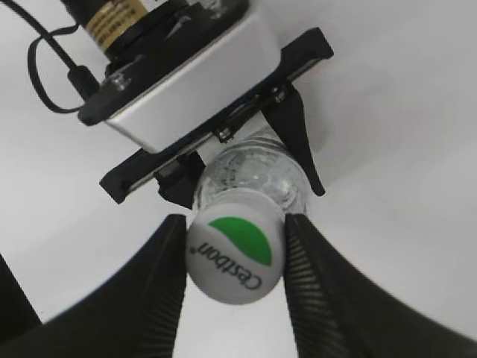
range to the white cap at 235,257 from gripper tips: 0.01 m
